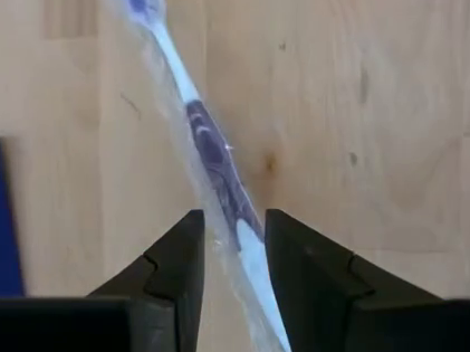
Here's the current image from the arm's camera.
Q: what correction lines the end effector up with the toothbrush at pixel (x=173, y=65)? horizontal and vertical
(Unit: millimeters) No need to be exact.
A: 20 mm to the left and 41 mm up.
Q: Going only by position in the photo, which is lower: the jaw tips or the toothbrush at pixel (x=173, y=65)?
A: The jaw tips.
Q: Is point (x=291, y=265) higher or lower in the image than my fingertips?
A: Lower.
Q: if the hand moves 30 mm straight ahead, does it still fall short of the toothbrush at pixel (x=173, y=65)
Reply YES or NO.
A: YES.
